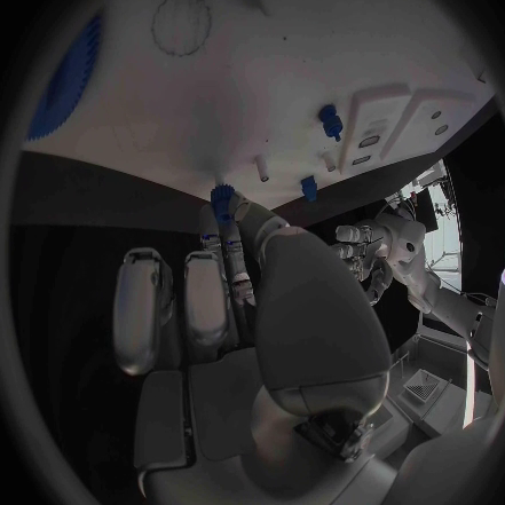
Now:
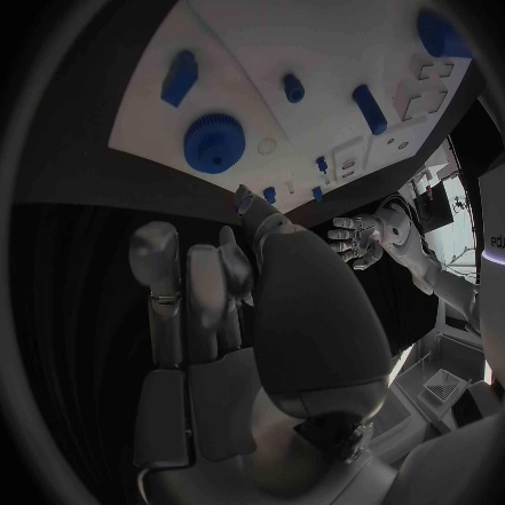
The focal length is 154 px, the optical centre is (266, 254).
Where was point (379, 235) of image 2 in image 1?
[386, 250]
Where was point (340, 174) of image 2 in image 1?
[351, 157]
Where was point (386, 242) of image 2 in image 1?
[393, 259]
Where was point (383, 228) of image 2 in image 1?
[392, 241]
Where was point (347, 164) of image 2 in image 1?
[369, 138]
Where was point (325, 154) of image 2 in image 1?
[340, 102]
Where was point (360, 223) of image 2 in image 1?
[366, 234]
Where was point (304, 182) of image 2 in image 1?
[290, 164]
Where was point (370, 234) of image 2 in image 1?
[376, 248]
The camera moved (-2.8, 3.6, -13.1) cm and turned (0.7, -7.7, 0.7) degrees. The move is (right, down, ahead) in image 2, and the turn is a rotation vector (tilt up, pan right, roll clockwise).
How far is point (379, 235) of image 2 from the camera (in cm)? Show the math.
Match in image 1: (386, 250)
Lens distortion: too large to triangulate
Estimated depth ≈ 36.7 cm
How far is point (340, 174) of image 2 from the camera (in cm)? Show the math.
Match in image 1: (351, 157)
Lens distortion: too large to triangulate
Estimated depth ≈ 26.5 cm
